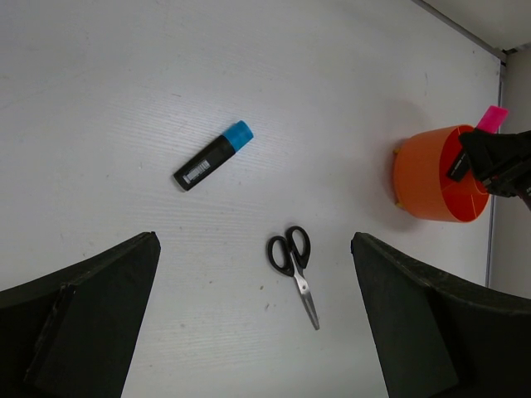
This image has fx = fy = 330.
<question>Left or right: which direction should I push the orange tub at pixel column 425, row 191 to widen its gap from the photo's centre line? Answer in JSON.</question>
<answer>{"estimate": "right"}</answer>
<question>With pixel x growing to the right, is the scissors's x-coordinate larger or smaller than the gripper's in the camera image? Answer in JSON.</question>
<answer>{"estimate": "larger"}</answer>
